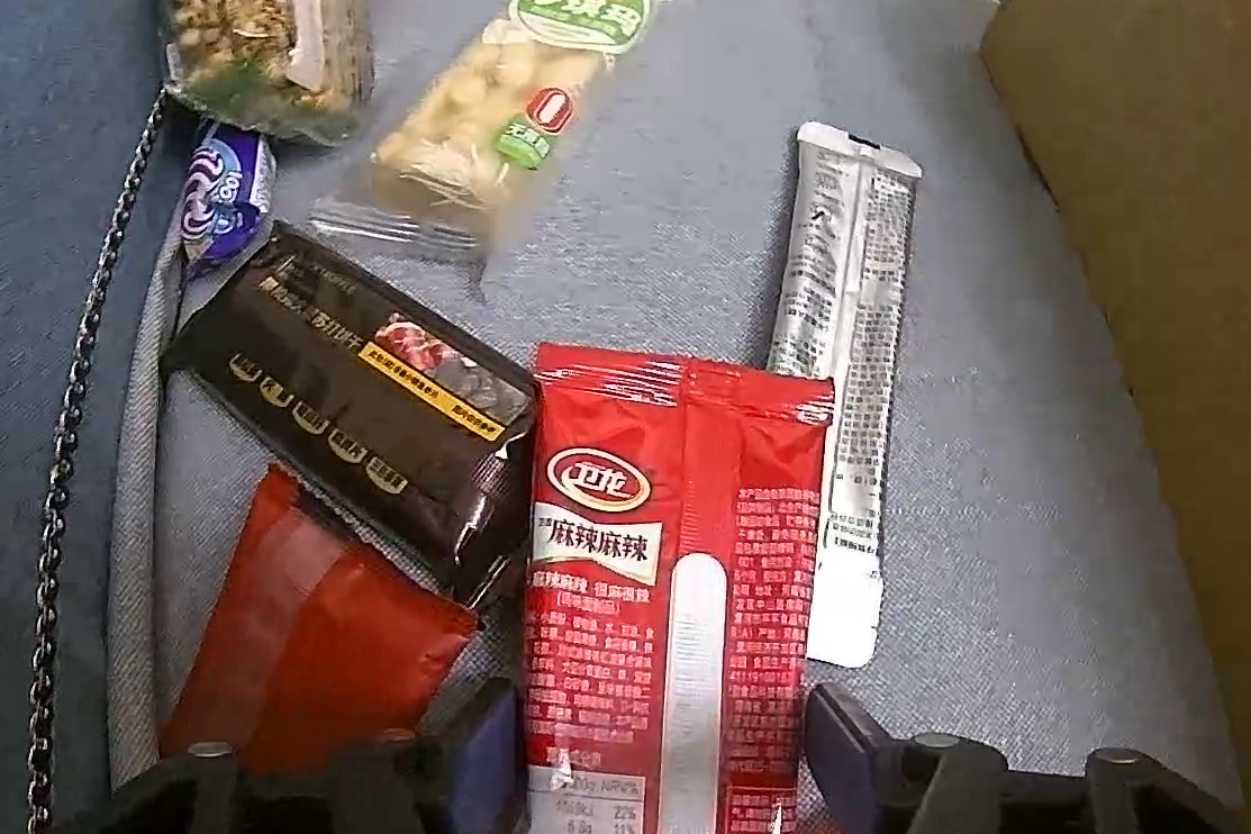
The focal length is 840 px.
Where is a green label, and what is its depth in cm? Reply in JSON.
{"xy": [558, 12], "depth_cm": 21.1}
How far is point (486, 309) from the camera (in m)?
0.203
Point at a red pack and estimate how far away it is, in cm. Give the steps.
Position in the image: (677, 470)
Edges: (526, 635), (802, 657)
Size in pixels = sqrt((802 - 526)^2 + (657 - 635)^2) = 277 px
Real size: about 4.9 cm
Depth = focal length * real size / size in pixels = 840 * 4.9 / 277 = 14.9 cm
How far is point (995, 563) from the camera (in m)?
0.195
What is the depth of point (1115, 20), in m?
0.201
